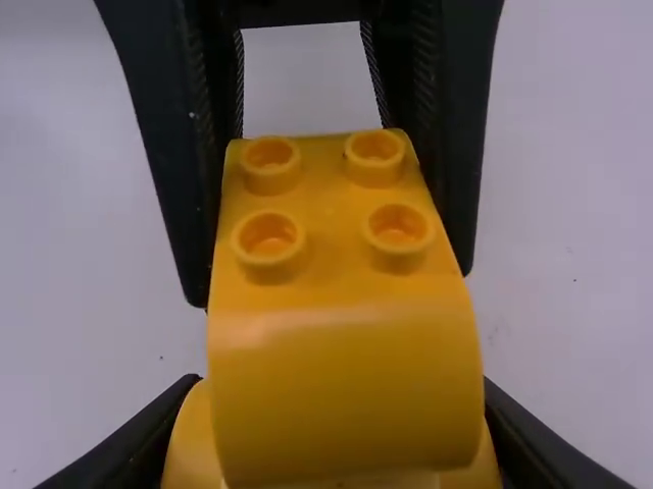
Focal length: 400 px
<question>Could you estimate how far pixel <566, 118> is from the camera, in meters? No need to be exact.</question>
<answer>0.17 m, roughly.</answer>
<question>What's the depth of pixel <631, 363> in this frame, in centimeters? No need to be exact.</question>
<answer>11 cm.</answer>
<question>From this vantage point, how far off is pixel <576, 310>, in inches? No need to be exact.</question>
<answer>5 in from the camera.</answer>
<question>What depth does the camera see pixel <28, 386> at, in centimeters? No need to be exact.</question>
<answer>About 11 cm.</answer>
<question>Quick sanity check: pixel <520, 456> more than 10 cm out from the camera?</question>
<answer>No.</answer>
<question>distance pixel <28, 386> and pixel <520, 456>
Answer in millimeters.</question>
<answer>About 118 mm.</answer>
